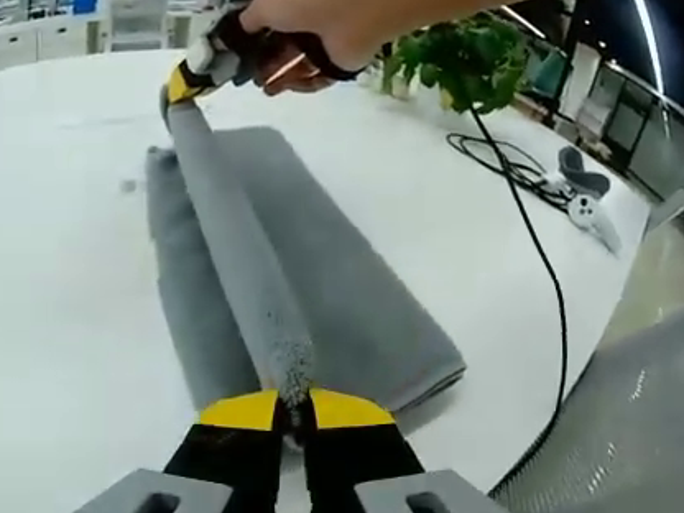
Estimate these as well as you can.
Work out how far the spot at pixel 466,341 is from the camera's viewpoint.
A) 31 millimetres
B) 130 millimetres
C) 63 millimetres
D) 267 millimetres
D) 267 millimetres

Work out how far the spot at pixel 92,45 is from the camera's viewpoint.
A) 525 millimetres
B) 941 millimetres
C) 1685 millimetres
C) 1685 millimetres

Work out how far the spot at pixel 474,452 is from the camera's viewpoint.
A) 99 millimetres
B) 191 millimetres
B) 191 millimetres

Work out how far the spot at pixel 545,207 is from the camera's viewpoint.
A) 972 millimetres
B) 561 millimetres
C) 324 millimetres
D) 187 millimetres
B) 561 millimetres

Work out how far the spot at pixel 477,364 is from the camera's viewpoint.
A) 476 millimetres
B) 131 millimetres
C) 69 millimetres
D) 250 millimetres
D) 250 millimetres

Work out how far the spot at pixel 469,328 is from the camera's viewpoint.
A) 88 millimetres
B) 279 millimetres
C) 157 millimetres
B) 279 millimetres

